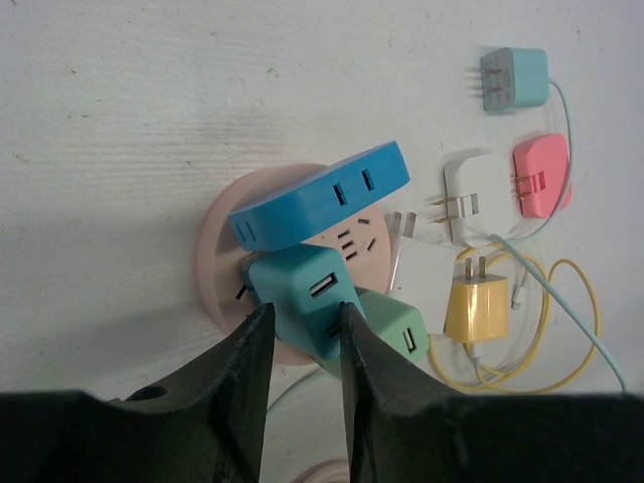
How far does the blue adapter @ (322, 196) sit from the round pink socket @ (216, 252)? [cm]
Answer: 7.0
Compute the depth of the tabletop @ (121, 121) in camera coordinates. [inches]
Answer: 6.6
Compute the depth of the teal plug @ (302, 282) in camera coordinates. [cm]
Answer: 13.6
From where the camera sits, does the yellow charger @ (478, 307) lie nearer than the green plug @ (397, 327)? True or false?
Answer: False
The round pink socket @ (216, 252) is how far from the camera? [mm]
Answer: 172
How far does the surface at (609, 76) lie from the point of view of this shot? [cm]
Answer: 38.5
